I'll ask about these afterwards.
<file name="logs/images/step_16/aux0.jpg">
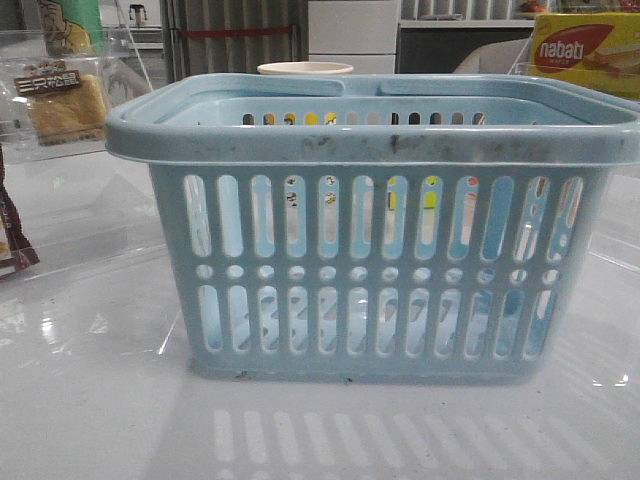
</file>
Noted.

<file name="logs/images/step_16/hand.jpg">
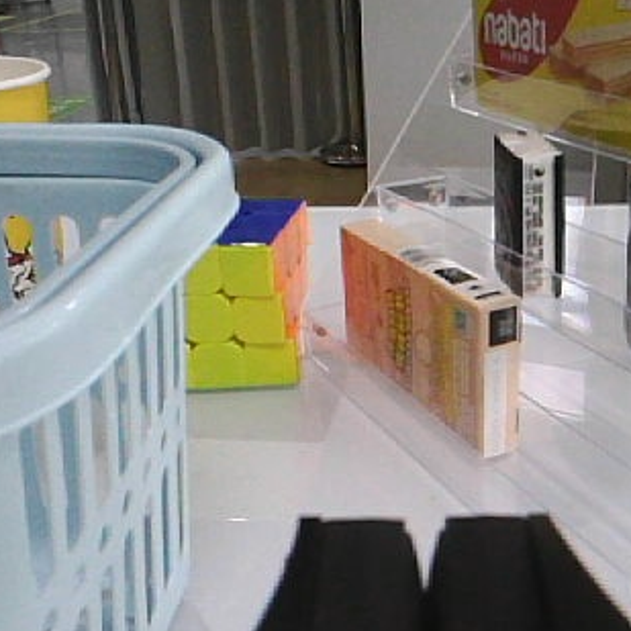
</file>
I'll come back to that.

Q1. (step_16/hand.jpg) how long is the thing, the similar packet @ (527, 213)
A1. 7.9 centimeters

